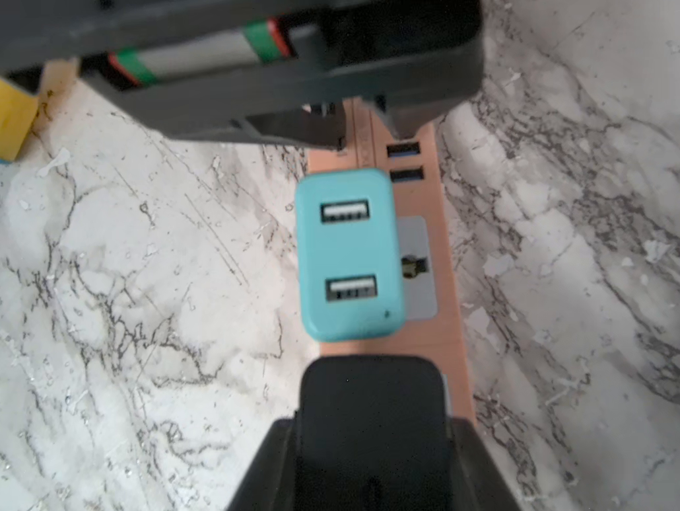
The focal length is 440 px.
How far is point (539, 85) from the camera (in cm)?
20.6
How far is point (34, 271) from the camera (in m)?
0.187
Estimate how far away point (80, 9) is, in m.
0.067
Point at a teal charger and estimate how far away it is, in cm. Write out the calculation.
Location: (348, 254)
Edge pixels: (298, 260), (400, 250)
Size in pixels = √((400 − 298)² + (260 − 250)²) = 102 px
Physical size ≈ 2.5 cm
Depth = focal length × physical size / size in pixels = 440 × 2.5 / 102 = 10.8 cm
